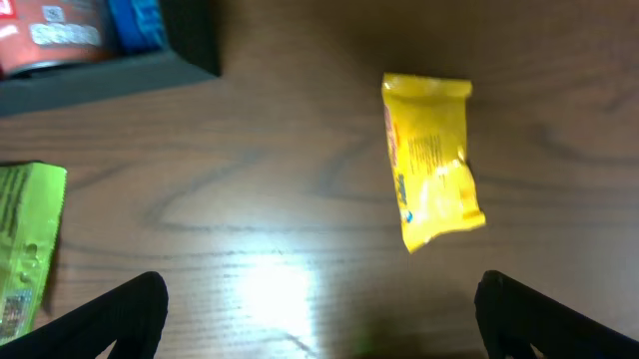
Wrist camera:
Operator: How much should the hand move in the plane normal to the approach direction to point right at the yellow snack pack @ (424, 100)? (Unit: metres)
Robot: right by 0.076 m and up by 0.026 m
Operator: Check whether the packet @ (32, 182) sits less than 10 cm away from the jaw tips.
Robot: no
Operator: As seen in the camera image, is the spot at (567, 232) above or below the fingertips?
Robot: above
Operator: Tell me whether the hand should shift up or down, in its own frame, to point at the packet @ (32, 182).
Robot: down
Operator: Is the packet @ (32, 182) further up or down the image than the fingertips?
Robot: up
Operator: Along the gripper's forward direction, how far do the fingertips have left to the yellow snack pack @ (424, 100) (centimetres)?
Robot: 16.1 cm
